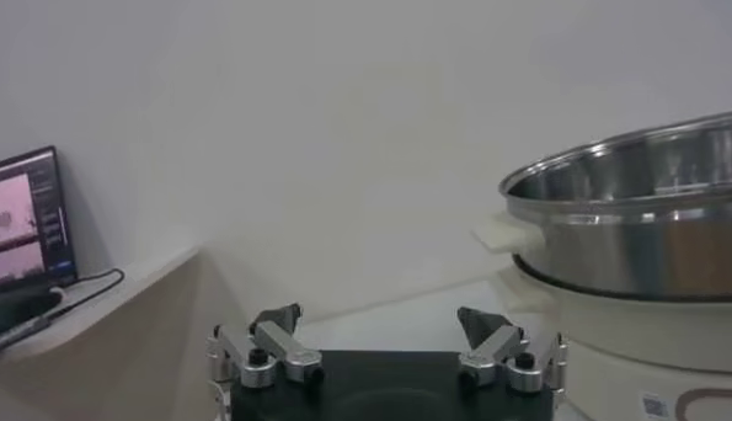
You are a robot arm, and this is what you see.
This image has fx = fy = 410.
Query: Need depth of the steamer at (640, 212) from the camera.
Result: about 26.5 cm
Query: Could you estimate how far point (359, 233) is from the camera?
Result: about 74.0 cm
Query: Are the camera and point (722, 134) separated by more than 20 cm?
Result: yep
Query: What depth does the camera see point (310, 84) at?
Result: about 69.8 cm
